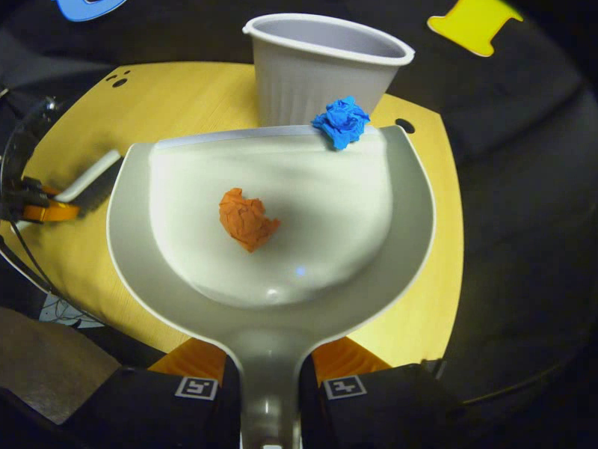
### in the picture how much farther away point (131,248) is than point (223,347)
28 millimeters

### in the picture how much farther away point (466,253) is than point (386,274)
156 millimeters

### in the picture how much farther away point (431,76) is than point (161,293)
170 millimeters

### Point (244,154) is how far from the camera?
169 millimeters

